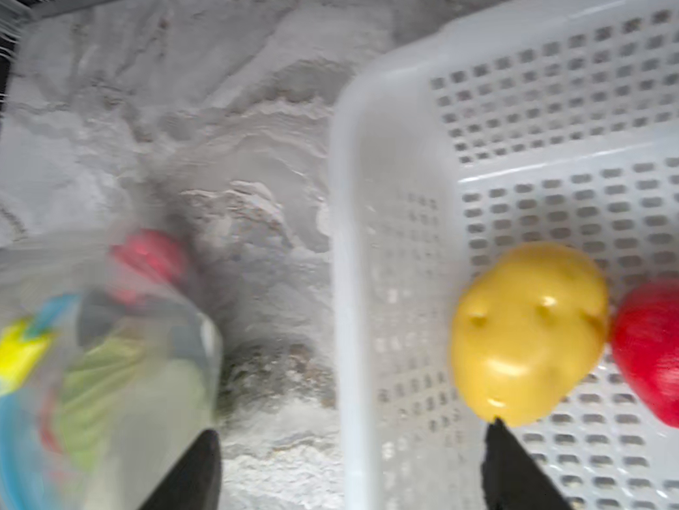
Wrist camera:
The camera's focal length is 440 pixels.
For alignment with the basket @ (612,116), would you move the gripper left or right?
Options: left | right
Answer: right
vertical offset, wrist-cam image, gripper line to the basket @ (612,116)
[centimeters] Round it.
Answer: Up: 2 centimetres.
Along the gripper's forward direction, how far do the fingertips have left to the basket @ (612,116)?
Options: 68 centimetres | 34 centimetres | 17 centimetres | 135 centimetres
Answer: 17 centimetres
